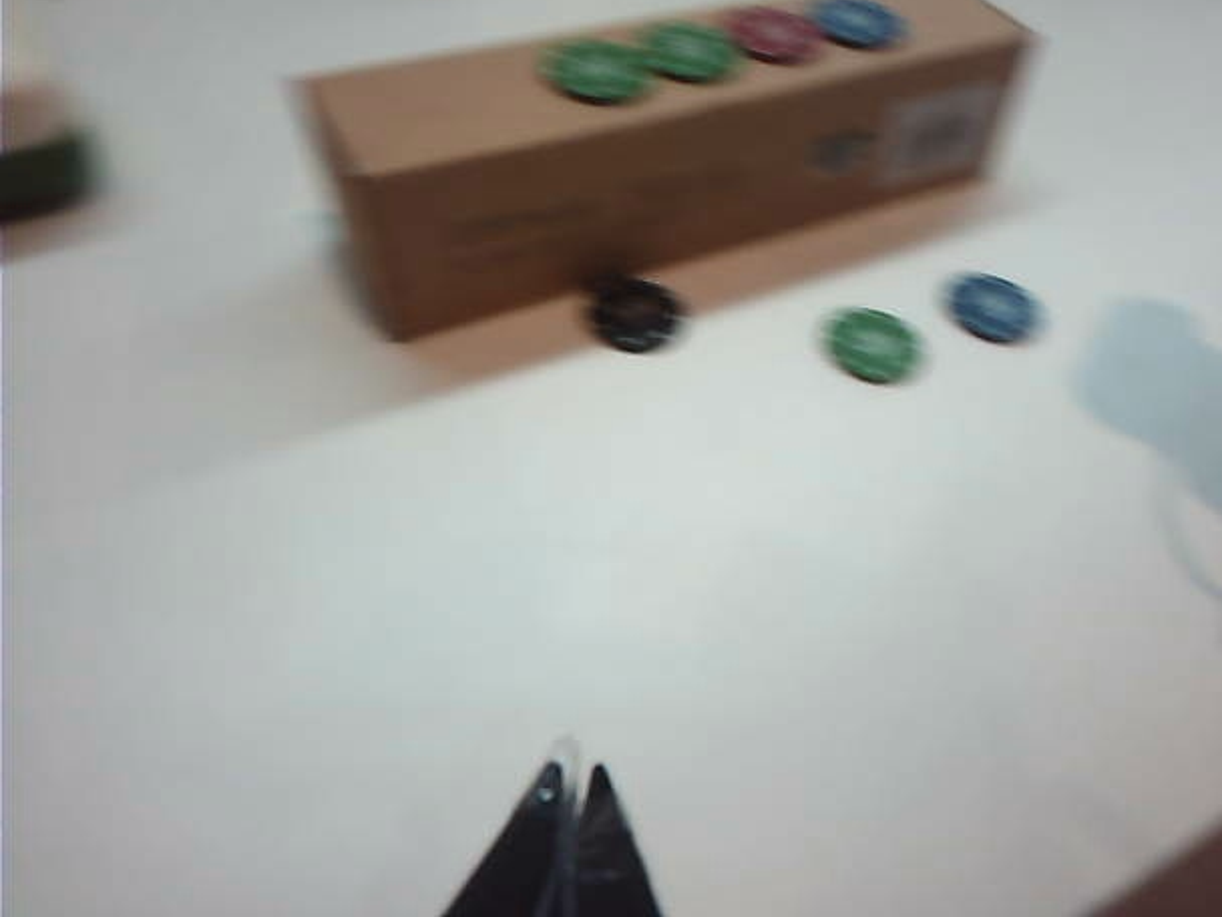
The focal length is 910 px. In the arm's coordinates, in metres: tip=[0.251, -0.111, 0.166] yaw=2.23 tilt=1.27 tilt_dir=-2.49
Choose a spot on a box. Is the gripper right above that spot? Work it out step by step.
Box: at (493, 192)
Where the gripper would land: below the image
Offset right in the image ≈ -0.046 m
Offset up in the image ≈ 0.229 m
Image right, in the arm's axes = (cos(yaw), sin(yaw)) = (cos(2.23), sin(2.23)) = (-0.612, 0.790)
Image up, in the arm's axes = (-sin(yaw), cos(yaw)) = (-0.790, -0.612)
Move = offset right × image right + offset up × image up = -0.046 × (-0.612, 0.790) + 0.229 × (-0.790, -0.612) = (-0.153, -0.176) m
Target = tip + move = (0.251, -0.111) + (-0.153, -0.176) = (0.098, -0.287) m
Length of the move = √((-0.153)² + (-0.176)²) = 0.233 m
Lined up (within 0.02 m)? 0.233 ≥ 0.02, so no
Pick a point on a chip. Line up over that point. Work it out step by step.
Chip: at (873, 344)
Where the gripper would land: below the image
Offset right in the image ≈ 0.093 m
Offset up in the image ≈ 0.231 m
Image right, in the arm's axes = (cos(yaw), sin(yaw)) = (cos(2.23), sin(2.23)) = (-0.612, 0.790)
Image up, in the arm's axes = (-sin(yaw), cos(yaw)) = (-0.790, -0.612)
Move = offset right × image right + offset up × image up = 0.093 × (-0.612, 0.790) + 0.231 × (-0.790, -0.612) = (-0.239, -0.068) m
Target = tip + move = (0.251, -0.111) + (-0.239, -0.068) = (0.012, -0.179) m
Length of the move = √((-0.239)² + (-0.068)²) = 0.248 m
Lined up already (within 0.02 m)? 0.248 ≥ 0.02, so no
